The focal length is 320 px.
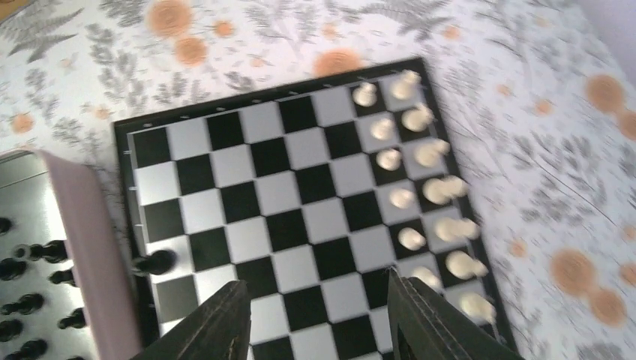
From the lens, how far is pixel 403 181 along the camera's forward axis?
0.901 feet

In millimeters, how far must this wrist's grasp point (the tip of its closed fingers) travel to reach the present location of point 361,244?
173

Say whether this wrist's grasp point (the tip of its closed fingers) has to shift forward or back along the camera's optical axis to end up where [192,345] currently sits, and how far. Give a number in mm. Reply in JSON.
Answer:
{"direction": "back", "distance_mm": 36}

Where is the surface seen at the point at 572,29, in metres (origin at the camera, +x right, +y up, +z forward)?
(0.259, 0.156, 0.325)

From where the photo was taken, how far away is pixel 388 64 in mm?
293

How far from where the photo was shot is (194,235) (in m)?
0.260

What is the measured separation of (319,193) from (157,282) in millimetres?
148

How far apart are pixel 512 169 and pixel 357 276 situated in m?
0.177

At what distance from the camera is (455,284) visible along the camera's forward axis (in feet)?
0.858

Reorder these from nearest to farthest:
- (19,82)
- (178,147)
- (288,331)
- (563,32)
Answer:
(288,331) < (178,147) < (19,82) < (563,32)

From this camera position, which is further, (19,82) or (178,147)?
(19,82)

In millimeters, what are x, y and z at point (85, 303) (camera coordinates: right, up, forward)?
(-155, -79, 210)

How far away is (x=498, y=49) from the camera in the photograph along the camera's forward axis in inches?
12.53

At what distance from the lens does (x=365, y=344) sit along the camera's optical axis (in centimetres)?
25.2

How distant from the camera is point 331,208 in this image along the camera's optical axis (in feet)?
0.881

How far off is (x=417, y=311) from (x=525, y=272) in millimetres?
266

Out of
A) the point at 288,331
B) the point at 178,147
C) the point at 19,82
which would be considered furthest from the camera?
the point at 19,82

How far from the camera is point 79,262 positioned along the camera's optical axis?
218 mm

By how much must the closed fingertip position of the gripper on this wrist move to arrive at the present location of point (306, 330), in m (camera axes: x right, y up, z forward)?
(-0.012, -0.082, 0.156)

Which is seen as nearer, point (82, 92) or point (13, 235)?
point (13, 235)

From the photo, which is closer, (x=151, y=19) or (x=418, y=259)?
(x=418, y=259)

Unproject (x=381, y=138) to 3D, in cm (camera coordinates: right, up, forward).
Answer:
(5.4, 3.9, 27.9)

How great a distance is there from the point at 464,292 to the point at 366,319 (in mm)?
83

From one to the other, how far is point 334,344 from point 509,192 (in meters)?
0.206

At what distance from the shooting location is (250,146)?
0.275 metres

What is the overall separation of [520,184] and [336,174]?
17.3cm

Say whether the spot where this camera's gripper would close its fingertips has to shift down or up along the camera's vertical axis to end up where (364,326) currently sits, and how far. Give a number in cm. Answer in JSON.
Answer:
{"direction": "down", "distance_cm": 8.0}
